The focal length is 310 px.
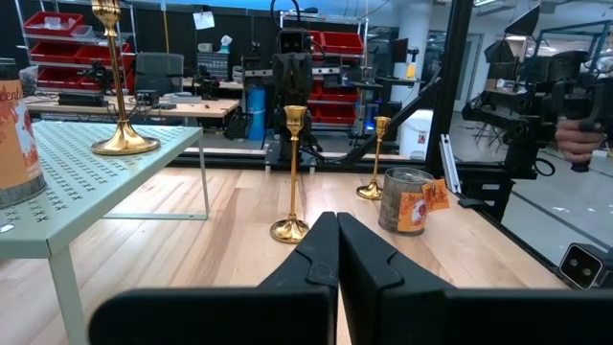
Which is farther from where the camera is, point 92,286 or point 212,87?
point 212,87

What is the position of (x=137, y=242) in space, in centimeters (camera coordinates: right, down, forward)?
(-24.4, 9.5, 43.7)

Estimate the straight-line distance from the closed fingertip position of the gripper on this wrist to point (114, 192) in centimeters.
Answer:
20.0

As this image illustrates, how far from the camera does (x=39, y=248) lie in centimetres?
16.8

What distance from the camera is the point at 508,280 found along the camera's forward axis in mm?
403

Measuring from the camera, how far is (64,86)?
3472 millimetres

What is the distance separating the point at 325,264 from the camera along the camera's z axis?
69mm

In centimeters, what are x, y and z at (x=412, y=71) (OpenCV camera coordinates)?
(116.0, -117.4, 347.2)

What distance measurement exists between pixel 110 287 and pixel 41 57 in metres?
4.867

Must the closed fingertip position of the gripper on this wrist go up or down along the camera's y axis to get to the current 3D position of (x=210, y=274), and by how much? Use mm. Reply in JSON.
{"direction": "down", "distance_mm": 103}

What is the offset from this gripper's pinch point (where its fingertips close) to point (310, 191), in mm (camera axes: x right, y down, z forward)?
(-7, 13, 547)

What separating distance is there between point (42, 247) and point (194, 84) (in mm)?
3181

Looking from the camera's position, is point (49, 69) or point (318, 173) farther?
point (49, 69)

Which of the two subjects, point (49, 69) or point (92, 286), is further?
point (49, 69)

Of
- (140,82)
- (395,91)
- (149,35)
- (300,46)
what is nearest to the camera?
(300,46)

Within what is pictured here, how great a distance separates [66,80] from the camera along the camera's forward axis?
3829 mm

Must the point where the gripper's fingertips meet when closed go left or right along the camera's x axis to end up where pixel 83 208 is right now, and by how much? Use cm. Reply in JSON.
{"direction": "left", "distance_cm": 16.0}

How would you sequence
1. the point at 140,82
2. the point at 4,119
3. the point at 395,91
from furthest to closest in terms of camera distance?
the point at 395,91 > the point at 140,82 > the point at 4,119

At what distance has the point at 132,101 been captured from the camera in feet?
6.875

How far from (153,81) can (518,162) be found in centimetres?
295.2

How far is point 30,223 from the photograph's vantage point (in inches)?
7.15

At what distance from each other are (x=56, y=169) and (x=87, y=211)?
10.8cm

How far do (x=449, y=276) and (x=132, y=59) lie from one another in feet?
13.898

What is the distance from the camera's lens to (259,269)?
39.5cm

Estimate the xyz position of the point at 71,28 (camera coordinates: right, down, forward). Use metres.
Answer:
(-3.006, -1.866, 3.877)

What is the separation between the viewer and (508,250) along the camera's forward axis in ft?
1.551

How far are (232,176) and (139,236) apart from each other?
0.282 meters
